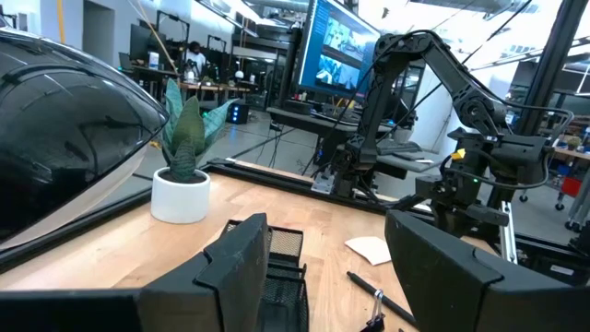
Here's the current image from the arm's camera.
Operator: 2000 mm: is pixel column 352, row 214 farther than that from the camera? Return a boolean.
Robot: false
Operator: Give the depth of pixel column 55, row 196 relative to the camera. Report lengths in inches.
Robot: around 4.7 in
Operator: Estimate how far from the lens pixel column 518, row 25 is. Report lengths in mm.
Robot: around 4146 mm
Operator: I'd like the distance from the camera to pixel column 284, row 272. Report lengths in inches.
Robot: around 14.6 in
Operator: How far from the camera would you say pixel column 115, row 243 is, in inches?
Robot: around 16.6 in
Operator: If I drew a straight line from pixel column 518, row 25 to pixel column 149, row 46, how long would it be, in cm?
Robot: around 518.6 cm
